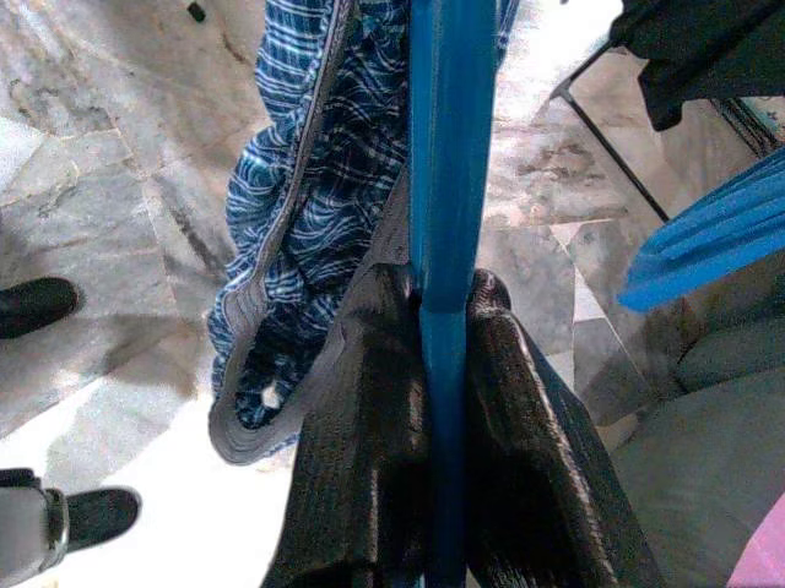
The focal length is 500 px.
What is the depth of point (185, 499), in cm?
68.6
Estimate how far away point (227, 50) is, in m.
1.00
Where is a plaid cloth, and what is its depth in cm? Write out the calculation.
Position in the image: (356, 159)
Edge pixels: (228, 194), (375, 224)
Span in pixels = √((375 - 228)² + (224 - 194)²) = 150 px
Actual span ≈ 5.4 cm
Depth = focal length · actual span / span in pixels = 500 · 5.4 / 150 = 18.0 cm
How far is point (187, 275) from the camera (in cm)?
79.5
